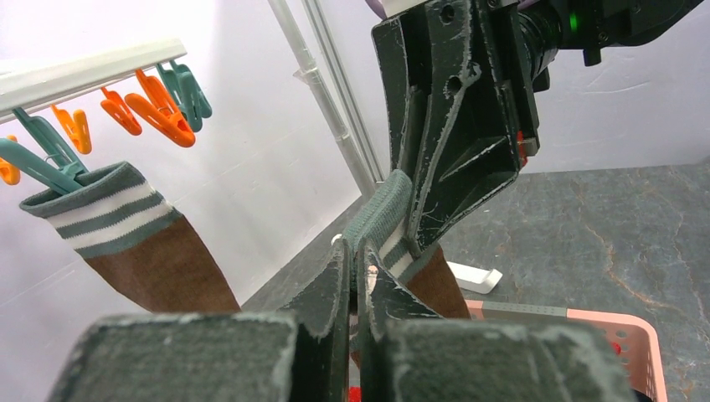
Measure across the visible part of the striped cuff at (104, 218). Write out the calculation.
Real size ≈ 5.3 cm
Edges: (85, 174), (118, 252)
Size in pixels = √((118 − 85)² + (252 − 174)²) = 85 px
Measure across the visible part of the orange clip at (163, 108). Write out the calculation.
Real size ≈ 2.6 cm
Edges: (150, 124), (171, 99)
Size in pixels = √((171 − 150)² + (124 − 99)²) = 33 px
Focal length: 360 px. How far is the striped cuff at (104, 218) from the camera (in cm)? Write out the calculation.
Depth = focal length × real size / size in pixels = 360 × 5.3 / 85 = 22.4 cm
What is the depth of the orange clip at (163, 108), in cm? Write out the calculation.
Depth = focal length × real size / size in pixels = 360 × 2.6 / 33 = 28.4 cm
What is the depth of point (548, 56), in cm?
24.0
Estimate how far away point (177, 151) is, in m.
0.666
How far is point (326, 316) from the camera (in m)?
0.074
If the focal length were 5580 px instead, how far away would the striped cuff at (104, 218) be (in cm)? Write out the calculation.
Depth = focal length × real size / size in pixels = 5580 × 5.3 / 85 = 347.9 cm
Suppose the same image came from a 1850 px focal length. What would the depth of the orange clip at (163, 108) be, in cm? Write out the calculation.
Depth = focal length × real size / size in pixels = 1850 × 2.6 / 33 = 145.8 cm
